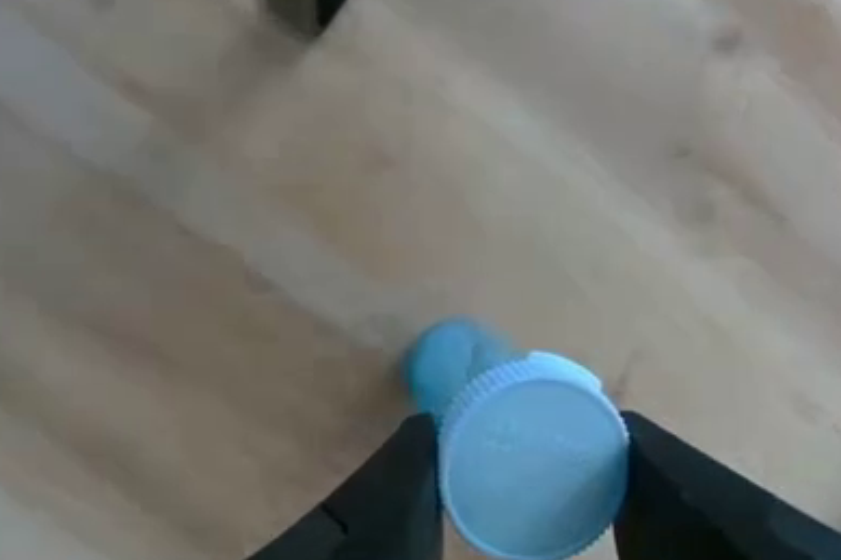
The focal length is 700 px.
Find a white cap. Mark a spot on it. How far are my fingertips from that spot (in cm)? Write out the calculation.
Where the fingertips would meet: at (534, 443), depth ≈ 10.9 cm
White cap: at (530, 437), depth ≈ 8.8 cm
Forward = object depth − fingertip depth = 8.8 − 10.9 = -2.1 cm
Right of the fingertips ≈ -0.2 cm
Down from the fingertips ≈ -0.4 cm
Total distance = √(forward² + right² + down²) = √((-2.1)² + (-0.2)² + (-0.4)²) = 2.1 cm
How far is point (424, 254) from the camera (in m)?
0.146
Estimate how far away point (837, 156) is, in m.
0.166
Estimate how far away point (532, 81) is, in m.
0.146
